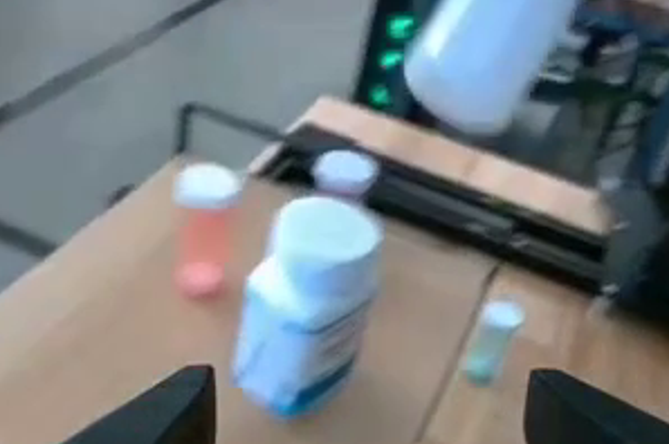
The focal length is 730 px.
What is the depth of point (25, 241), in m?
1.830
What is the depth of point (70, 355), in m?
0.310
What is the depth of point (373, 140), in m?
0.788
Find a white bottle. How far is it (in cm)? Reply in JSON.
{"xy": [310, 283], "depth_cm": 26.7}
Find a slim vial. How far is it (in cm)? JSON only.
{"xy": [207, 185], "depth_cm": 32.3}
